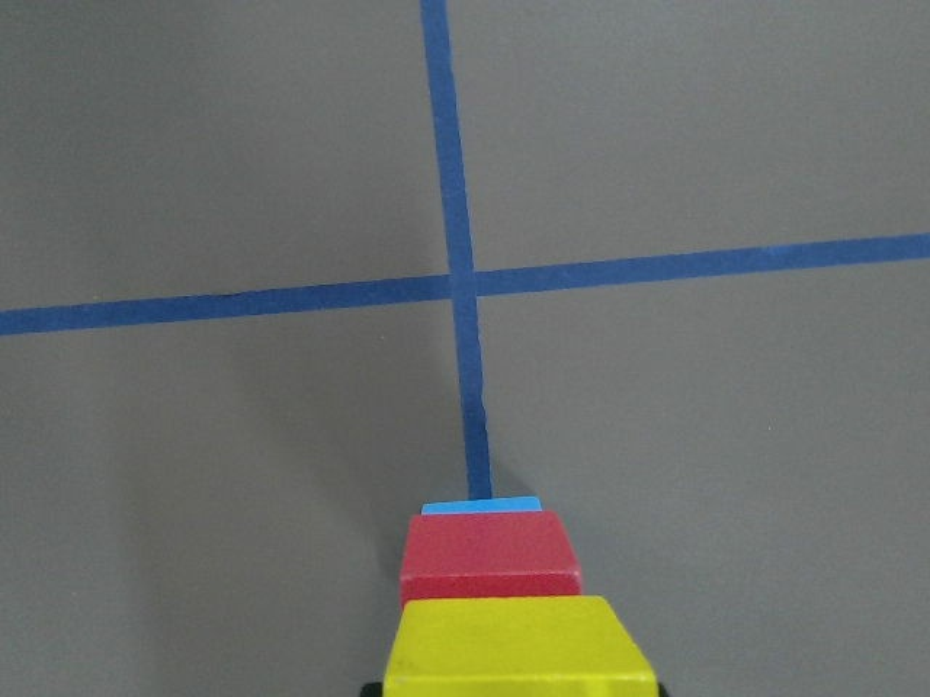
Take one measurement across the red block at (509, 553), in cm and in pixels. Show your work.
True size ~ 4.9 cm
Edges: (403, 560), (573, 549)
Size in the image = sqrt((573 - 403)**2 + (560 - 549)**2) = 170 px
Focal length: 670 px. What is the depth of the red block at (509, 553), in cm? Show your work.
Distance = focal length * true size / size in the image = 670 * 4.9 / 170 = 19.3 cm
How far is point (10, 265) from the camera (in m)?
0.272
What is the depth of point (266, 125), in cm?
26.5
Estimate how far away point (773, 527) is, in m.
0.283
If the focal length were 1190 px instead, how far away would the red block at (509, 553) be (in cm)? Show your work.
Distance = focal length * true size / size in the image = 1190 * 4.9 / 170 = 34.3 cm
